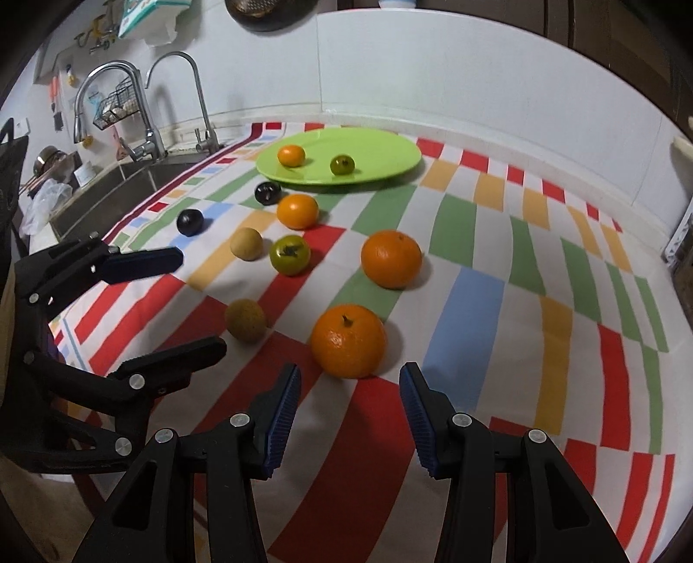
(1) Is the large orange seen at (348, 341) located more distant from the camera compared to the green tomato-like fruit seen at (289, 255)?
Solution: nope
(2) Is the small green fruit seen at (342, 164) located more distant from the camera compared to the point at (167, 153)?
Solution: nope
(3) Is the green plate seen at (380, 150) located more distant from the camera compared to the point at (294, 506)?
Solution: yep
(4) Is the point at (403, 250) located more distant from the camera compared to the point at (269, 81)?
Solution: nope
(5) Is the point at (438, 323) located more distant from the camera compared to the point at (138, 171)?
Solution: nope
(6) What distance separates the point at (500, 378) from the camera?
Solution: Looks like 138 mm.
(7) I'm wondering how far the large orange seen at (348, 341) is from the point at (167, 153).
Solution: They're about 782 mm apart.
